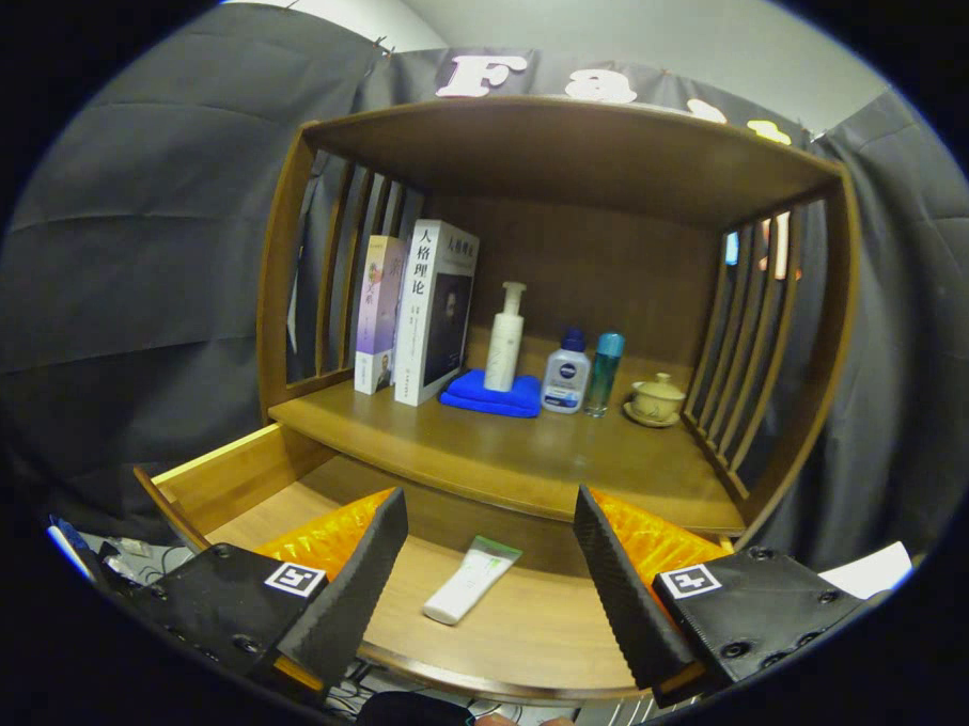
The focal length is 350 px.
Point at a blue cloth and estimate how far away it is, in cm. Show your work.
Pixel: (466, 393)
Endpoints: (448, 388), (539, 397)
Apparent span = √((539 − 448)² + (397 − 388)²) = 91 px
Physical span ≈ 12.2 cm
Distance from the camera = focal length × physical span ÷ apparent span = 350 × 12.2 ÷ 91 = 46.9 cm
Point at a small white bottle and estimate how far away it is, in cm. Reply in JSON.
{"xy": [565, 369], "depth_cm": 46.8}
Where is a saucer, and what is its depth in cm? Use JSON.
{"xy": [651, 423], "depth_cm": 46.0}
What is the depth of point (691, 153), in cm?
23.9
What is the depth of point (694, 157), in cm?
24.6
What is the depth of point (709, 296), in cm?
49.3
